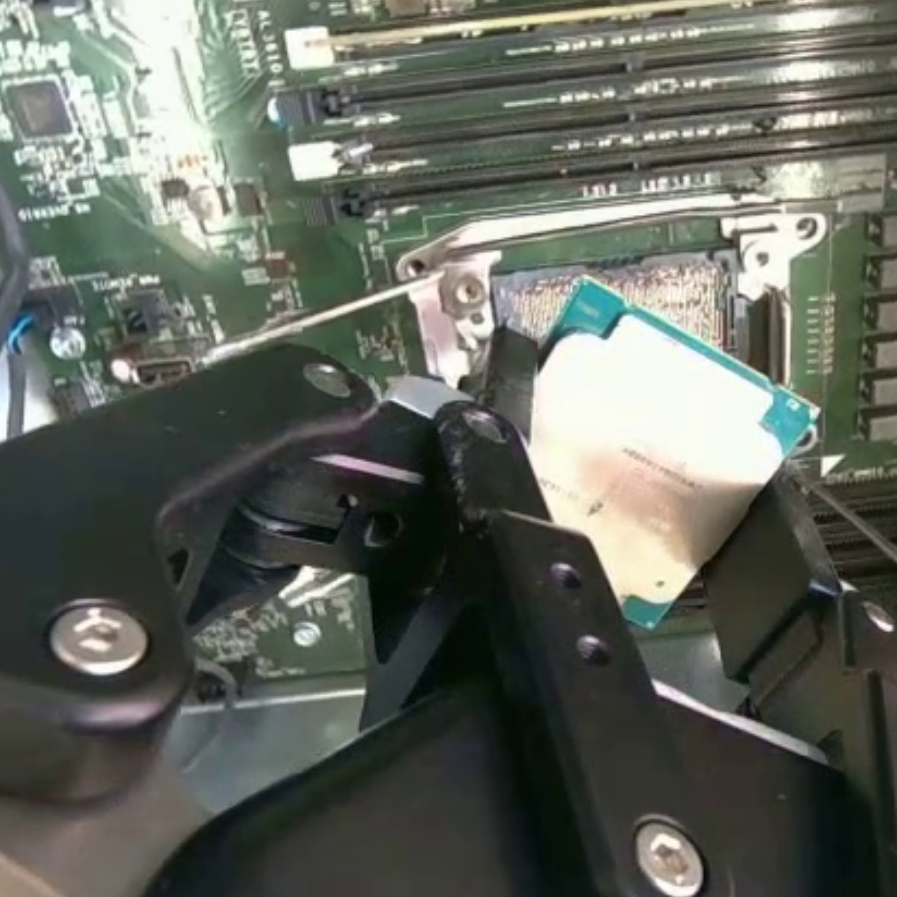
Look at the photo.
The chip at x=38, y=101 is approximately 0.012 m in width.
